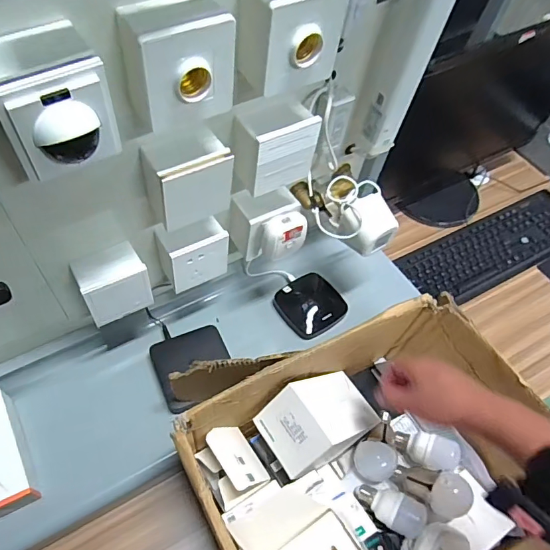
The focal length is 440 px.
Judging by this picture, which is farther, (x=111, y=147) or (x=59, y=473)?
(x=59, y=473)

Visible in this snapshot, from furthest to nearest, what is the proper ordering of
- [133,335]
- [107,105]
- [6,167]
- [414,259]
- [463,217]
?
[463,217], [414,259], [133,335], [6,167], [107,105]

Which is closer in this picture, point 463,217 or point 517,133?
point 463,217

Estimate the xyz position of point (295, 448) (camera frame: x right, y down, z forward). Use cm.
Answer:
(2.5, 21.7, 53.2)

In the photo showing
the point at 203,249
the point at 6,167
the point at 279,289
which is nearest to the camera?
the point at 6,167

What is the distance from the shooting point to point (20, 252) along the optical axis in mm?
510

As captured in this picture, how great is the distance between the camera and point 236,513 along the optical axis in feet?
1.758

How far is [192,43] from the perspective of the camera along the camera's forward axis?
391 millimetres

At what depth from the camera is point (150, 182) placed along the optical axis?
52.8cm

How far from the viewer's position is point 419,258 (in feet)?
3.101

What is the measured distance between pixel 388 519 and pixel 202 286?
0.460 meters

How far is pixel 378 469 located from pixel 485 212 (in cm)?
67.8

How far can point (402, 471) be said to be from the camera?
0.623m

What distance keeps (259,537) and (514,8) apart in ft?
4.382

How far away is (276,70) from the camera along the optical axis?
18.09 inches

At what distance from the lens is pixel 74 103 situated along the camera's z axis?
0.351 meters

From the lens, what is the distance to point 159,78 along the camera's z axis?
0.393 meters

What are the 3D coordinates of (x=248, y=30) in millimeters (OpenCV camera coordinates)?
(-28, -235, 460)

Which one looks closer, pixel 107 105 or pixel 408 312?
pixel 107 105

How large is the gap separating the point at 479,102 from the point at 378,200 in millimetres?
715

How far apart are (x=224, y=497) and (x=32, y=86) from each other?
492 millimetres

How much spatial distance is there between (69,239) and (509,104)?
111.2cm

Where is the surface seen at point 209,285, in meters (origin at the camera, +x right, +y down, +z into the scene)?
(-0.117, 0.021, 0.773)
